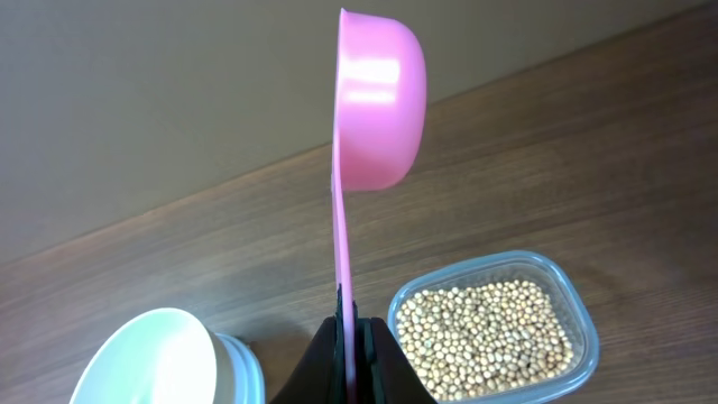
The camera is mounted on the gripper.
point (470, 314) observed depth: 33.4 centimeters
range to point (641, 268): 35.2 centimeters
point (582, 124) depth: 45.6 centimeters
point (266, 140) distance to camera: 55.7 centimeters
point (120, 108) or point (546, 238) farther away: point (120, 108)
viewer distance to point (417, 383): 6.1 centimeters
